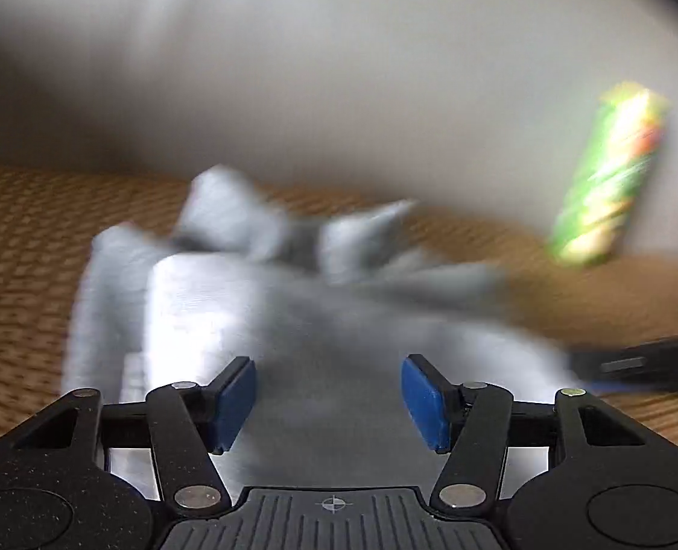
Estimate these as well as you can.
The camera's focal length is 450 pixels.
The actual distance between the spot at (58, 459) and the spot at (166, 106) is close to 389 millimeters.
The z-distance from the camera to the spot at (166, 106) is 381 millimeters.
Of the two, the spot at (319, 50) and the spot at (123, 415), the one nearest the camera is the spot at (123, 415).
